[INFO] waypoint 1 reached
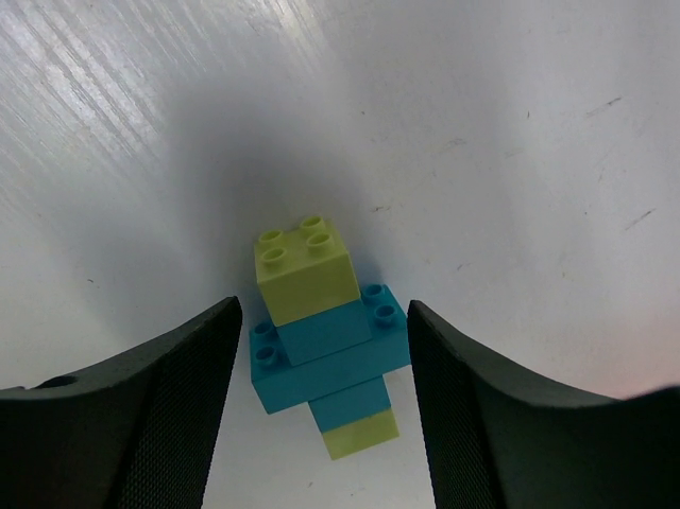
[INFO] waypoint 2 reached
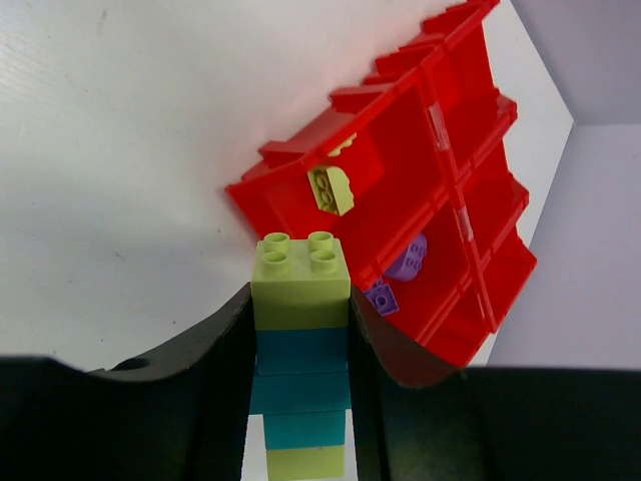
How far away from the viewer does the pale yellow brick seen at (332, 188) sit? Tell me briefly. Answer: 13.6 inches from the camera.
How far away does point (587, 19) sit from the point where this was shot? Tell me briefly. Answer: Maybe 20.2 inches.
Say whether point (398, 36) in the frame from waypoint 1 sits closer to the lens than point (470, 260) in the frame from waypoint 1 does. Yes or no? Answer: Yes
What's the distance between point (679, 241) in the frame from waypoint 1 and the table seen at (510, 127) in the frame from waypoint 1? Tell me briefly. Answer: Close to 4.8 inches.
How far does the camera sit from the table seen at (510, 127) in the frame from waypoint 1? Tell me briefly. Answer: 6.4 inches.
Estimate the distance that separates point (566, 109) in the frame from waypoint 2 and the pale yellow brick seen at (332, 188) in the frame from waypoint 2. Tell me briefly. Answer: 23.0 inches or so.
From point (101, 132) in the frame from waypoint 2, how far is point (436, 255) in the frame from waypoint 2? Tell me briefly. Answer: About 14.0 inches, straight-line.
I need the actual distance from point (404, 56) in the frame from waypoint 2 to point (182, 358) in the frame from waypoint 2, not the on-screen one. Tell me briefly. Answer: Straight line: 13.5 inches.
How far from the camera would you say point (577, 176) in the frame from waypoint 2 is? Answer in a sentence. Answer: I'd estimate 28.3 inches.
